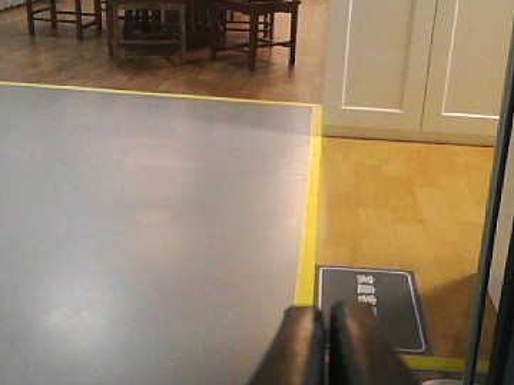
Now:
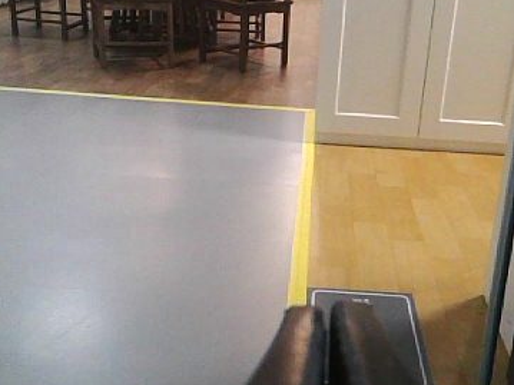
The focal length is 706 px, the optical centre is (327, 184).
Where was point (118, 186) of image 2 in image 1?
[135, 174]
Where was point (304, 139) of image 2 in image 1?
[312, 132]
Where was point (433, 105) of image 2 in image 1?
[435, 99]
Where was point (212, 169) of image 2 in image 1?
[224, 159]
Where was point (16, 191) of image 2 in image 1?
[40, 178]
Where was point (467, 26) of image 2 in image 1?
[467, 24]
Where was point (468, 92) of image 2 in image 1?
[469, 87]
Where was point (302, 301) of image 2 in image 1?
[310, 279]
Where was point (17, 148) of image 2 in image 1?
[39, 139]
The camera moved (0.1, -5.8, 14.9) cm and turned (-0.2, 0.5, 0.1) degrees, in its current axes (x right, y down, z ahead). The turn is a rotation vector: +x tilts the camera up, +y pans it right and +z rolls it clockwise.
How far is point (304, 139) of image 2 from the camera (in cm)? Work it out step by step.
Same point in image 1: (312, 132)
Lens distortion: small
Corrected for the turn = (312, 132) rotated by (0.2, -0.5, -0.1) degrees = (306, 130)
Disparity in y = 130 - 139 = -9 px, too small to triangulate
Estimated depth ≈ 337.4 cm
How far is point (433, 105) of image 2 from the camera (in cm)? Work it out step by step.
Same point in image 1: (435, 99)
Lens distortion: small
Corrected for the turn = (435, 99) rotated by (0.2, -0.5, -0.1) degrees = (429, 96)
Disparity in y = 96 - 105 = -9 px, too small to triangulate
Estimated depth ≈ 330.8 cm
